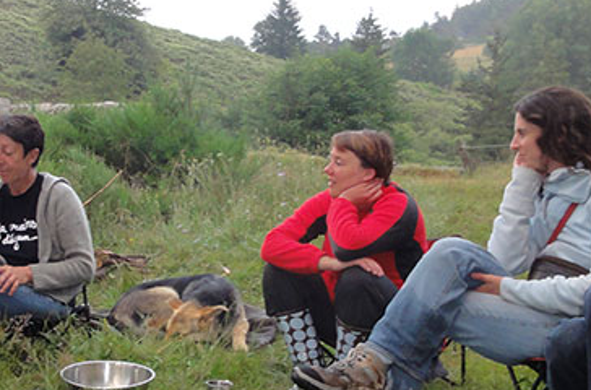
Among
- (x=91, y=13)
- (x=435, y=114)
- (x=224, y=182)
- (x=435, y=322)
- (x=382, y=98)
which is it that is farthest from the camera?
(x=435, y=114)

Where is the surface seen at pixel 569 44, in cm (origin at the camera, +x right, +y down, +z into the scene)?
(2102, -1184, 6805)

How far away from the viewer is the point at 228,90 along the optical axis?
46.3m

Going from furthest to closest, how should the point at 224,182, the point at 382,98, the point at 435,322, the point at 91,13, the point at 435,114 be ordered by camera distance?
the point at 435,114 → the point at 91,13 → the point at 382,98 → the point at 224,182 → the point at 435,322

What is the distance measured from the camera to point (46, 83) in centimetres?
3551

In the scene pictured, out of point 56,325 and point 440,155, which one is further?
point 440,155

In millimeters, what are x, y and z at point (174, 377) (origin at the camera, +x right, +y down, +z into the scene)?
(-571, 856, 3848)

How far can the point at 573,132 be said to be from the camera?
3737 mm

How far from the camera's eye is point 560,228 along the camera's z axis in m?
3.82

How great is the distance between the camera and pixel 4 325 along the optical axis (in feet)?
12.8

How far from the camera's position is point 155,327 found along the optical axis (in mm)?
4757

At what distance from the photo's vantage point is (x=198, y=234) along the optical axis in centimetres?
825

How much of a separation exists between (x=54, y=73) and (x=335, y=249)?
3412 centimetres

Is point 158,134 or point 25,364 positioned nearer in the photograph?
point 25,364

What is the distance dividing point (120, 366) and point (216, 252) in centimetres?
389

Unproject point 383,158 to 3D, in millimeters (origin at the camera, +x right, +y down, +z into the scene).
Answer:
(444, -193, 4380)

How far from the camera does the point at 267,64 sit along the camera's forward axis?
2329 inches

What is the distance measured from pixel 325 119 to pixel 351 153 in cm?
2774

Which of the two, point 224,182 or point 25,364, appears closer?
point 25,364

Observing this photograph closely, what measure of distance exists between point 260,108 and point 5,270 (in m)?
29.1

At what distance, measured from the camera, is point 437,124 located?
5317cm

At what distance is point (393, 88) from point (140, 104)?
25470 mm

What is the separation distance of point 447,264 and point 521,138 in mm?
712
